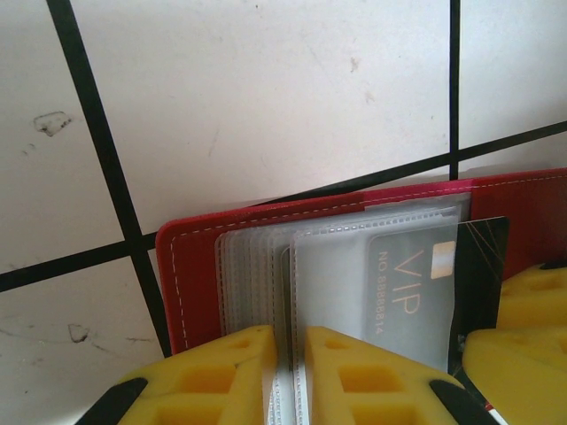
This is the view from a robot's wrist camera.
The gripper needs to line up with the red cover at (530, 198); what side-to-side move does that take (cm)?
8.9cm right

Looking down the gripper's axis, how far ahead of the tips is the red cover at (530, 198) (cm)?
~4.7cm

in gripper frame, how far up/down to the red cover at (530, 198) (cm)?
2.1cm up

